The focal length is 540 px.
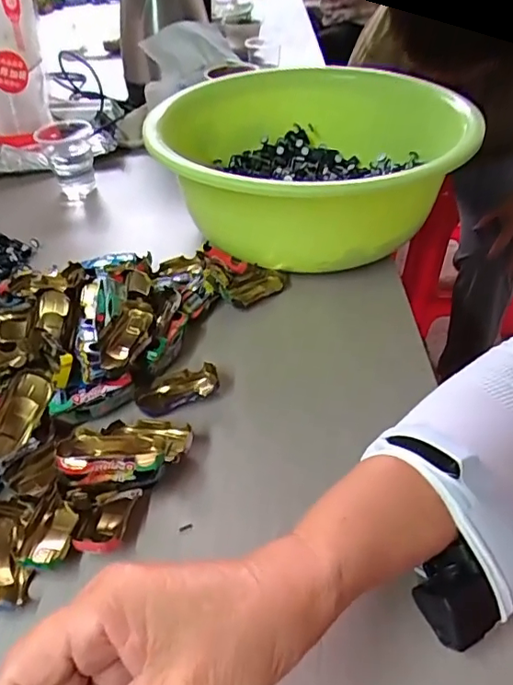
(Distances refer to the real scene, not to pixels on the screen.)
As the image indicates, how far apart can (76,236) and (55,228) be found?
0.03 meters

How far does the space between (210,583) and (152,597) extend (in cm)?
2.3

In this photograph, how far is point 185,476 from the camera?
36.4 cm

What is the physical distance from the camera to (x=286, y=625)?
0.20 metres

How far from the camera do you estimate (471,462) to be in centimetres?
27.2

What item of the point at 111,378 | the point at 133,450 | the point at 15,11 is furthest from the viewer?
the point at 15,11

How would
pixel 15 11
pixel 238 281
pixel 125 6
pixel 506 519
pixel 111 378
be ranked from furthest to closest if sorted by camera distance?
1. pixel 125 6
2. pixel 15 11
3. pixel 238 281
4. pixel 111 378
5. pixel 506 519

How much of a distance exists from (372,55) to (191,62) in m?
0.39

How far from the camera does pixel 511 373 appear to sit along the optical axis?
12.96 inches

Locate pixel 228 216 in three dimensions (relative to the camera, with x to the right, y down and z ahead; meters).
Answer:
(-0.024, -0.109, 0.465)

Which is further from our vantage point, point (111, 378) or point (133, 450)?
point (111, 378)

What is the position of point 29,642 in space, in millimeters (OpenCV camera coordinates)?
(-81, 108, 192)

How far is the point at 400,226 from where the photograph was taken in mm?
477

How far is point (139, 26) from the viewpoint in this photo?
84.9 cm

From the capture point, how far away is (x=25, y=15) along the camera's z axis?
0.71 meters

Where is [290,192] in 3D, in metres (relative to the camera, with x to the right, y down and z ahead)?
(0.027, -0.116, 0.417)

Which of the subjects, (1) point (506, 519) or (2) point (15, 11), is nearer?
(1) point (506, 519)

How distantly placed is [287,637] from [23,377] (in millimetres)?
269

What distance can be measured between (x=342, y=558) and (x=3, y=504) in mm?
220

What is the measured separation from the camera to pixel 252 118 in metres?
0.67

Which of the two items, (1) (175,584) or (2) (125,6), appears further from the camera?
(2) (125,6)

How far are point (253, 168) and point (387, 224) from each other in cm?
20.4

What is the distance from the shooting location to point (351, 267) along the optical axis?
0.52 meters
